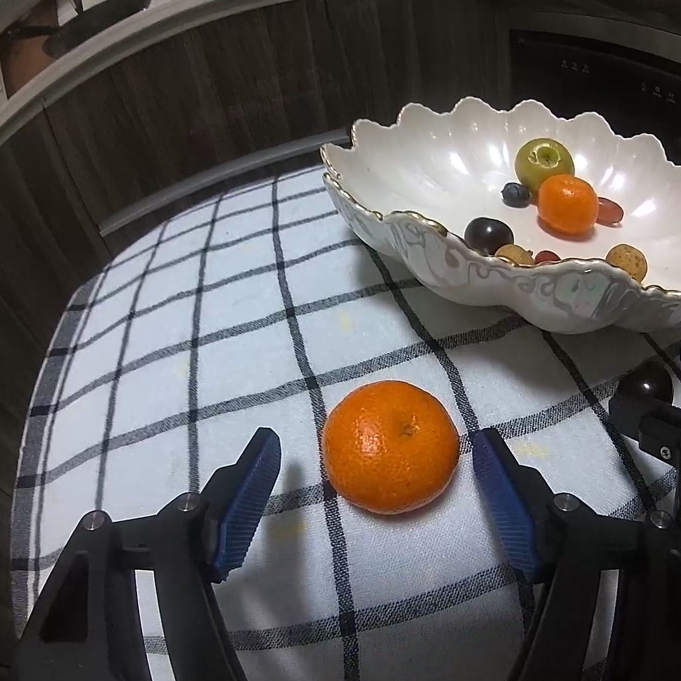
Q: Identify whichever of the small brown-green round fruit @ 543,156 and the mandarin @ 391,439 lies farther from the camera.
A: the small brown-green round fruit
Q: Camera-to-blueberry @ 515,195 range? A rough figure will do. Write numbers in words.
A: twenty-three centimetres
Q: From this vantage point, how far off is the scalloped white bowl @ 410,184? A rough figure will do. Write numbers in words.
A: twenty-five centimetres
